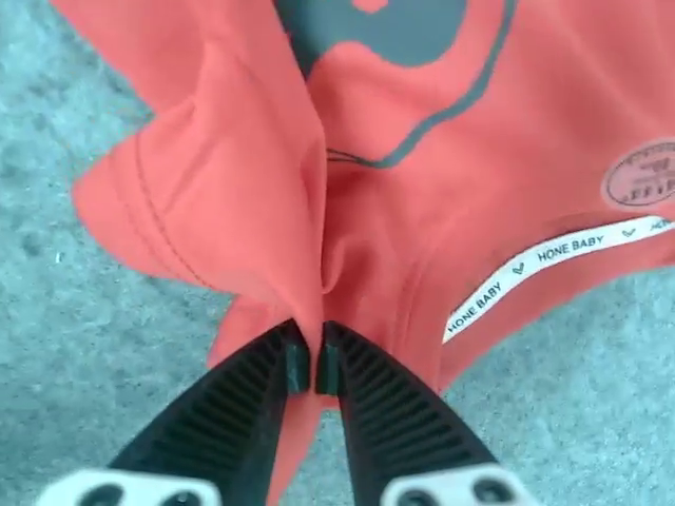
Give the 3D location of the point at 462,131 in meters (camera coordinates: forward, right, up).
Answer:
(0.157, 0.043, 0.038)

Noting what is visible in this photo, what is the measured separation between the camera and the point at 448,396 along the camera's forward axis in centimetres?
21.4

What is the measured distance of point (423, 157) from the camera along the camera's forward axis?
6.25 inches

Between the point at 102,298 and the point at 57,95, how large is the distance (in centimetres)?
6.8

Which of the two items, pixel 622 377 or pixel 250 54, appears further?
pixel 622 377

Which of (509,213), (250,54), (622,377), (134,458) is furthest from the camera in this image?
(622,377)

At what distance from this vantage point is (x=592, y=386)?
0.226 m

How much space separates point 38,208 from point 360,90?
11.0cm

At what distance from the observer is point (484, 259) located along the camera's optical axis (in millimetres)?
173

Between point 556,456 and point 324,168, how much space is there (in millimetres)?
197

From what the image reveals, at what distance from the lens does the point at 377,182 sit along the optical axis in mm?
160

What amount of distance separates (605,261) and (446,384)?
7.6cm

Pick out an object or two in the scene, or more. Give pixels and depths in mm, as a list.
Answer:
- white printed ribbon (527, 270): 177 mm

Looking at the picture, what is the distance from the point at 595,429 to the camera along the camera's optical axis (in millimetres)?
237

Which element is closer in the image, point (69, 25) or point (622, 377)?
point (69, 25)

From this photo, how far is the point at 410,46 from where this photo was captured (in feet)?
0.480

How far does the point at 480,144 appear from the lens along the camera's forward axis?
0.523 ft

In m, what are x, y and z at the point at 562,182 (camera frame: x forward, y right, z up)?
(0.168, 0.081, 0.023)
